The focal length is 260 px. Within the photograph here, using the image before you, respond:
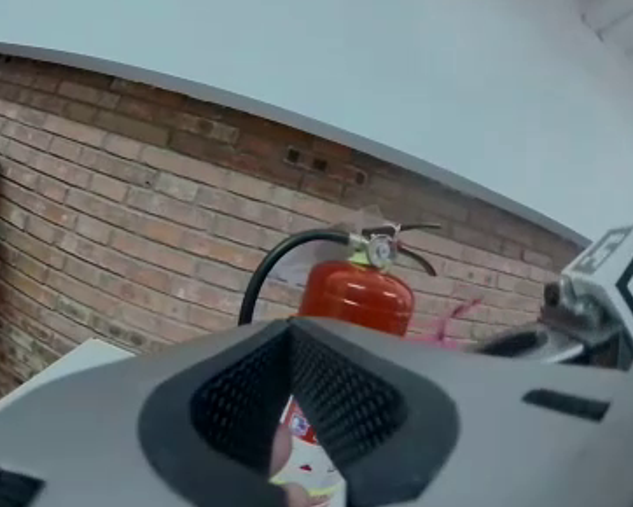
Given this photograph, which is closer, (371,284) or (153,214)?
(371,284)

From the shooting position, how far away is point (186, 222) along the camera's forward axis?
2.007 ft

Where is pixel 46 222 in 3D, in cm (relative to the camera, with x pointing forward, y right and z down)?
(51.4, -73.6, -3.9)

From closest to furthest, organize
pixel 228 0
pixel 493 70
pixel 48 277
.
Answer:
1. pixel 228 0
2. pixel 48 277
3. pixel 493 70

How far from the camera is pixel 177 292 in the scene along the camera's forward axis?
625 mm

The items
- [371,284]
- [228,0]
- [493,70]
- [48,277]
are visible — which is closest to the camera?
[371,284]

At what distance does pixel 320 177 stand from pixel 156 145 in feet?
1.470

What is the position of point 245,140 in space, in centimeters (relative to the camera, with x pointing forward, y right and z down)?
(62.1, -18.3, -28.9)

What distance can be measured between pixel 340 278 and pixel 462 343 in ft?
2.536

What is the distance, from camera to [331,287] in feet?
0.928

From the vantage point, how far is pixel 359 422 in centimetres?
8.1

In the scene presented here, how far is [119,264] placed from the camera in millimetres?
582

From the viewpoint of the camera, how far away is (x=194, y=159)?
0.597m

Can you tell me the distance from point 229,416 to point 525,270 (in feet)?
3.767

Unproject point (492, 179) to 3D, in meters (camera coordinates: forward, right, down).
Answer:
(0.639, 0.482, -0.179)

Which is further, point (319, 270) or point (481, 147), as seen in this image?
point (481, 147)

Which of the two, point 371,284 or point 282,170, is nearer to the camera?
point 371,284

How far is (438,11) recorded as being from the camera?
0.548 metres

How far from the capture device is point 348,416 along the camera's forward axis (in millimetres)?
86

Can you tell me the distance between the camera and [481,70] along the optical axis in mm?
600

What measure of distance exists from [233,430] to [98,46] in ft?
2.513

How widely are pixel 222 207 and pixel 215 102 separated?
265 mm

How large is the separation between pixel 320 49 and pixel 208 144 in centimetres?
36.9
